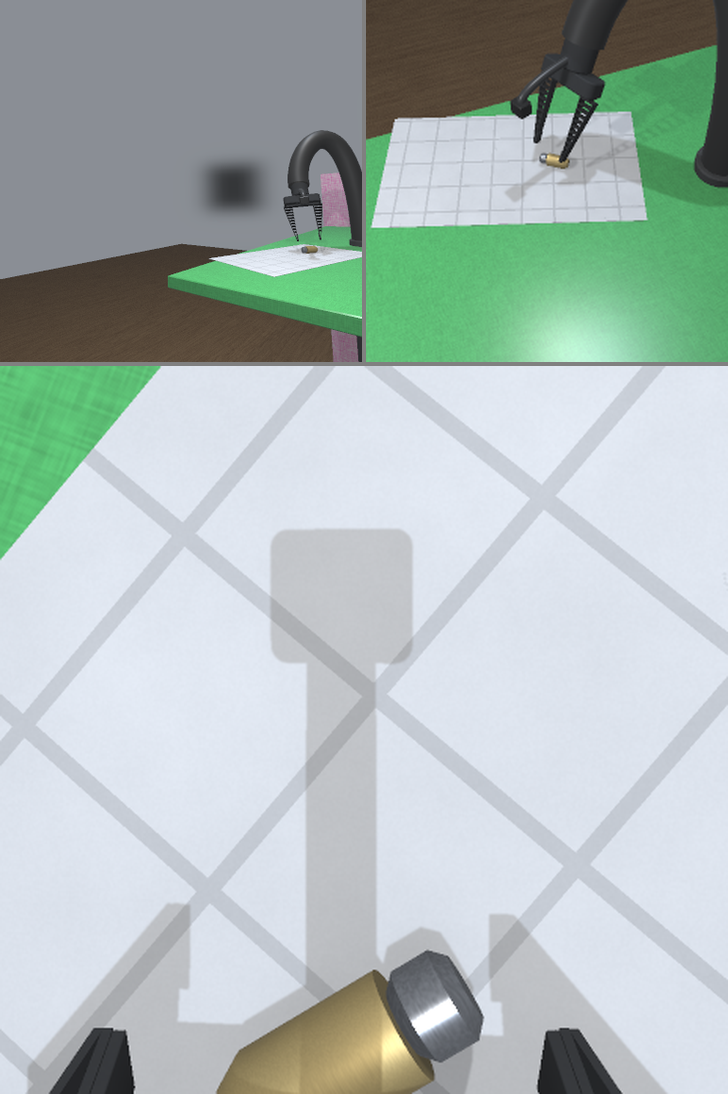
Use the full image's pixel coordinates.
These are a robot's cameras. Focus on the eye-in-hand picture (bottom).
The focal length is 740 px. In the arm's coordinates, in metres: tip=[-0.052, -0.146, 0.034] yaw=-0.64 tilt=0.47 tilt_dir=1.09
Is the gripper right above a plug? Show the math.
Plug: at (356, 1048)
Where the gripper would land: (347, 1001)
Gap right in the picture ≈ 0.003 m
Gap up in the picture ≈ -0.007 m
Picture right, in the arm's axes = (cos(yaw), sin(yaw)) = (cos(-0.64), sin(-0.64)) = (0.802, -0.597)
Picture up, in the arm's axes = (-sin(yaw), cos(yaw)) = (0.597, 0.802)
Move = gap right * picture right + gap up * picture up = 0.003 * (0.802, -0.597) + (-0.007) * (0.597, 0.802) = (-0.002, -0.007) m
Goal = tip + move = (-0.052, -0.146) + (-0.002, -0.007) = (-0.054, -0.153) m
Length of the move = sqrt((-0.002)^2 + (-0.007)^2) = 0.007 m
Lined up (within 0.02 m)? 0.007 < 0.02, so yes
